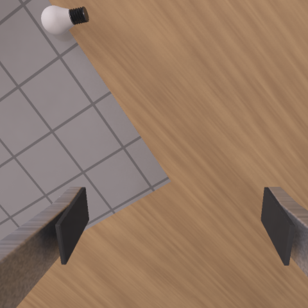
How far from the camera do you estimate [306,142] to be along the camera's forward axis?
10.29 inches

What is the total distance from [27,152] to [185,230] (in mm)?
176

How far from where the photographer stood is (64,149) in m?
0.285

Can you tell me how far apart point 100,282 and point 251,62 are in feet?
0.918

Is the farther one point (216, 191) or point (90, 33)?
point (216, 191)

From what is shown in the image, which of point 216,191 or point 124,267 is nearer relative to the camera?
point 216,191

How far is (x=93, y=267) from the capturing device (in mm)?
325

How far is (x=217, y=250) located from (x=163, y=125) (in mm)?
147

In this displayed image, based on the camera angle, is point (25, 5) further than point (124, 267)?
No

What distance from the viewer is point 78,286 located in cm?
33.5

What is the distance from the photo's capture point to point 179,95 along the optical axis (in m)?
0.259

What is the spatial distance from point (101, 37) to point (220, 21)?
101mm

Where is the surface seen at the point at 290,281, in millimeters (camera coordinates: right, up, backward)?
(149, -140, -309)

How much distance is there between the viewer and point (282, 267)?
30.5cm

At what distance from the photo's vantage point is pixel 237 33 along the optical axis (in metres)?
0.239

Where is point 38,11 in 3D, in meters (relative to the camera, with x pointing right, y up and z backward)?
(-0.096, 0.120, -0.249)

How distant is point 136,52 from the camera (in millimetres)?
252
